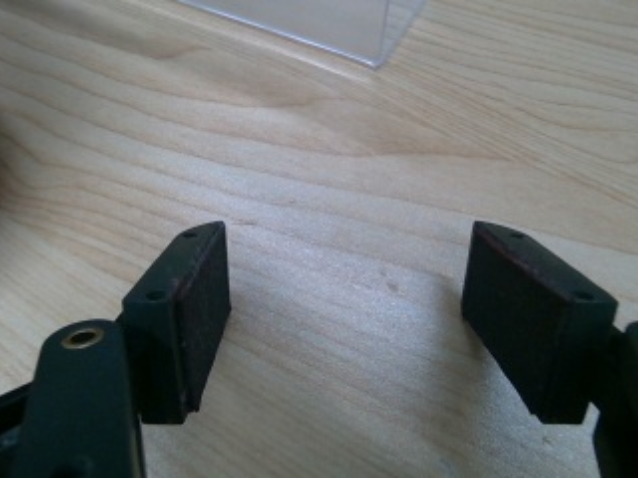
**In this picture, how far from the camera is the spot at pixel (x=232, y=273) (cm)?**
~11.4 cm.

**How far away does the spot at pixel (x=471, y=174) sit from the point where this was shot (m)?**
~0.130 m.

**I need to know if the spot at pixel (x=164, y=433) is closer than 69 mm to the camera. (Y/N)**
N.

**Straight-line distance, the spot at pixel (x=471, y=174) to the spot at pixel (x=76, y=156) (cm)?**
~12.0 cm.

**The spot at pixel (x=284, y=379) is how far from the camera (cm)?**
~10.1 cm.

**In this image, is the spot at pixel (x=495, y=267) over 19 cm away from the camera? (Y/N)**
N.

